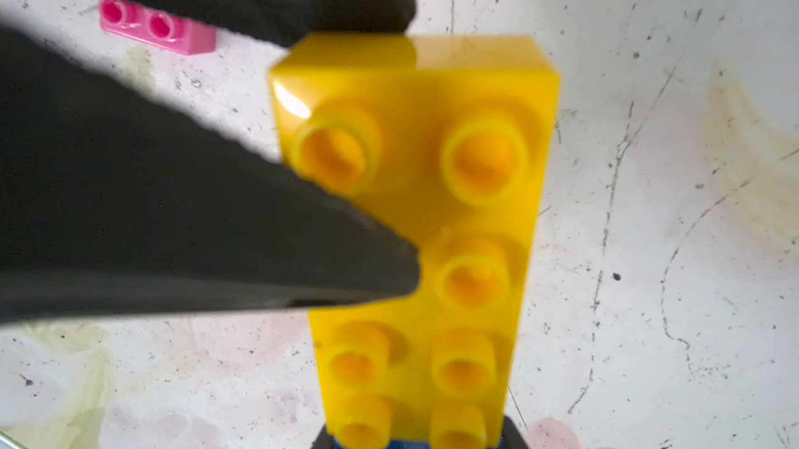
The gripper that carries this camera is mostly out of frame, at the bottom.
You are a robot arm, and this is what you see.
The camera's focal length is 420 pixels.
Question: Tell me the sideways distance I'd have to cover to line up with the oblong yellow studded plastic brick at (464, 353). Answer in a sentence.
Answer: The side offset from the fingertips to the oblong yellow studded plastic brick at (464, 353) works out to 0.7 cm to the right.

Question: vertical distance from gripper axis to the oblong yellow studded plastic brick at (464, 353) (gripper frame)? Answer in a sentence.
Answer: The vertical component of the oblong yellow studded plastic brick at (464, 353)'s offset from the gripper axis, in the wrist image, is 4.1 cm up.

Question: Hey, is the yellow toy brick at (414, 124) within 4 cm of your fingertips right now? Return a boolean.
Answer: false

